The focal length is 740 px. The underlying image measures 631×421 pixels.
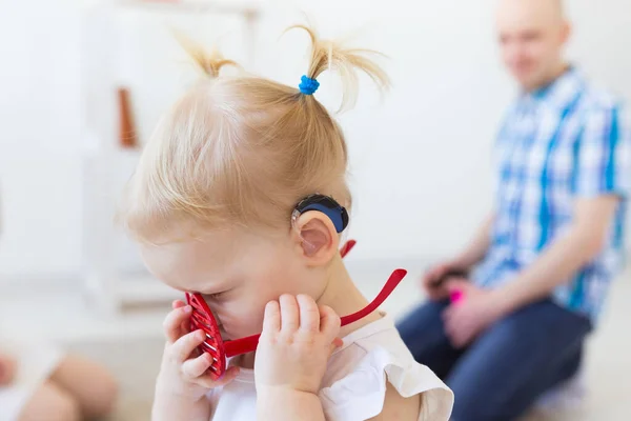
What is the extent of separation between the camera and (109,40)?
2301 mm

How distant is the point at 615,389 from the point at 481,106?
1545 mm

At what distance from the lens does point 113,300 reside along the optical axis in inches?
95.0

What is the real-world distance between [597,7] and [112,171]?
2.17 meters

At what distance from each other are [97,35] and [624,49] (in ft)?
7.28

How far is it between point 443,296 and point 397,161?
4.69ft

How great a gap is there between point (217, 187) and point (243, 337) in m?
0.14

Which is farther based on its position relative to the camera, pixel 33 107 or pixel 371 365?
pixel 33 107

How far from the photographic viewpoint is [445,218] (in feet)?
10.3

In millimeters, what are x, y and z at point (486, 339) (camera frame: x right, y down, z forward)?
(344, 259, 1486)

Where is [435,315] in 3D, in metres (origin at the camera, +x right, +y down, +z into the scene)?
(0.26, 0.23, 1.62)

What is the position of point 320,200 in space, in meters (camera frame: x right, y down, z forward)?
(0.00, -0.01, 0.63)

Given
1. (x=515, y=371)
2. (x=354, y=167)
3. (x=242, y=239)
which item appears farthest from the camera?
(x=515, y=371)

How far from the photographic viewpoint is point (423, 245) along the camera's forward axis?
3.13 metres

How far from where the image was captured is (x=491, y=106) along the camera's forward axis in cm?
309

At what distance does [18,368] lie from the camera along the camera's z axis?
1.47m

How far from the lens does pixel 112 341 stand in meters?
2.14

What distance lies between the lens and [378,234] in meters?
3.01

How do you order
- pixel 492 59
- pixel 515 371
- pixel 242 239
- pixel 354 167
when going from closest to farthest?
1. pixel 242 239
2. pixel 354 167
3. pixel 515 371
4. pixel 492 59

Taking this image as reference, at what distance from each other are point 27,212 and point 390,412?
2293 millimetres

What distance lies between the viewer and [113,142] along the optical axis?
234 cm

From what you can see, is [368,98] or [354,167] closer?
[354,167]

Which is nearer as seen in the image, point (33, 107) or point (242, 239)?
point (242, 239)
